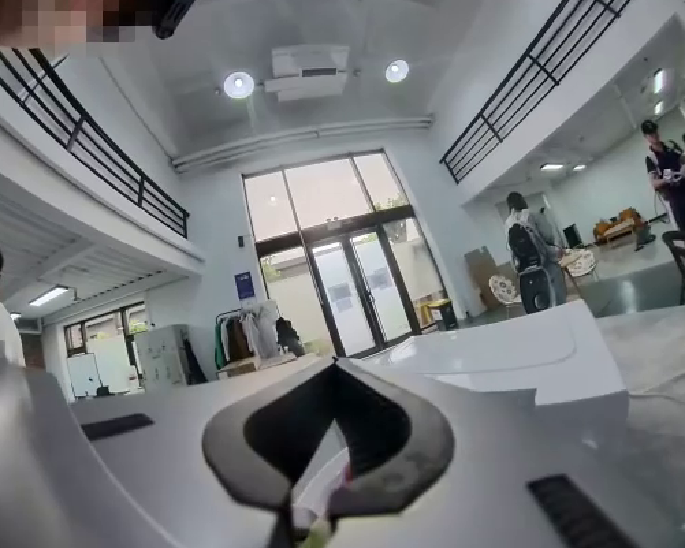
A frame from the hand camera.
How much deeper does pixel (x=497, y=159) sit in the image than pixel (x=502, y=122), in m? Just the number.
Answer:
0.44
Could you tell me how far apart pixel (x=497, y=159) and pixel (x=160, y=192) really are, in m? Just the number.
Answer:
5.97
Where along the depth axis is pixel (x=280, y=327), counting from the camera, in m? Just the number.
Answer:
3.13
Is the camera closer to pixel (x=323, y=141) than to pixel (x=160, y=192)? Reply YES or NO.
Answer:
NO
Checking: how far is pixel (x=380, y=241) from my camera right now, in m? Just the number.
Answer:
4.15
Say whether pixel (x=321, y=123) is located less than 2 m from the camera that shot this. Reply YES or NO.
Answer:
NO
Measure how far pixel (x=502, y=122) and pixel (x=323, y=141) are from each other. Answer in m. Just the number.
Answer:
3.69
What distance separates pixel (x=321, y=123) from pixel (x=280, y=327), in m? Just the number.
Answer:
4.25
